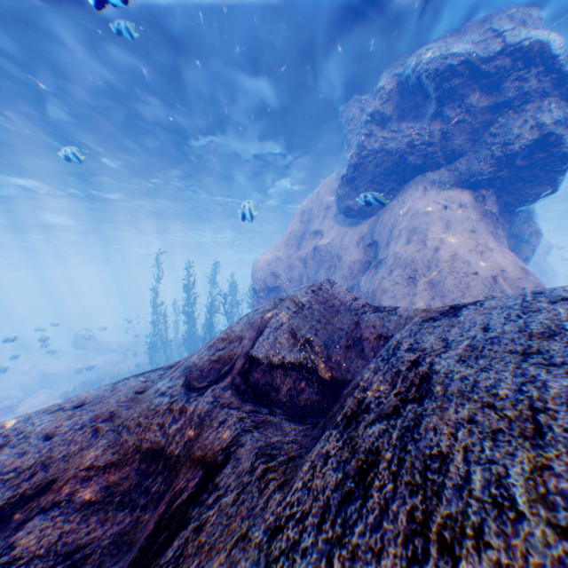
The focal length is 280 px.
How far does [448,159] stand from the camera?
7.65 m

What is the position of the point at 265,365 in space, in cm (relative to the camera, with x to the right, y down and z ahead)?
(-18, 80, 280)

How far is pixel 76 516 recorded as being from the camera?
186 centimetres

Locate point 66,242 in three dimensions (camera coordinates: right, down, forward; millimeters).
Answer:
(-24490, -4639, 31922)

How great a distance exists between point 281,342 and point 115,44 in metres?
10.1

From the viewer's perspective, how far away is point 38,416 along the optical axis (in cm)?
263

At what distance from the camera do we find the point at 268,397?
2625 millimetres

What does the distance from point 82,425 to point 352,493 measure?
8.35 ft

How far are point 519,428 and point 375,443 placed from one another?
1.65 ft

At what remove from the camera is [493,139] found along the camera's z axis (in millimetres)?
6984

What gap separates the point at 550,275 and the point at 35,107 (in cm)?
3424

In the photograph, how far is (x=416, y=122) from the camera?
7.94 meters

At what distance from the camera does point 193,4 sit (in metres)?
7.00

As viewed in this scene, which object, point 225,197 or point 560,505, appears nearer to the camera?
point 560,505

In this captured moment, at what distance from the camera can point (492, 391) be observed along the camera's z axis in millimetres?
1127

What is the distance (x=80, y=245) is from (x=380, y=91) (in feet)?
121

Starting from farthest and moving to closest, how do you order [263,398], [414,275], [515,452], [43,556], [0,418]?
1. [0,418]
2. [414,275]
3. [263,398]
4. [43,556]
5. [515,452]

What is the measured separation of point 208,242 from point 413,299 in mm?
31737

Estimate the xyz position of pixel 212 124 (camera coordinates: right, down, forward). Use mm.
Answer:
(-2962, -6604, 11773)

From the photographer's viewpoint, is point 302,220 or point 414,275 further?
point 302,220

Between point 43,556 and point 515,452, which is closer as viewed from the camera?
point 515,452

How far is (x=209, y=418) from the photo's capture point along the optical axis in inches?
93.8

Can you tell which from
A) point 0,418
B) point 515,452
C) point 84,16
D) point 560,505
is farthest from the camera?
point 0,418
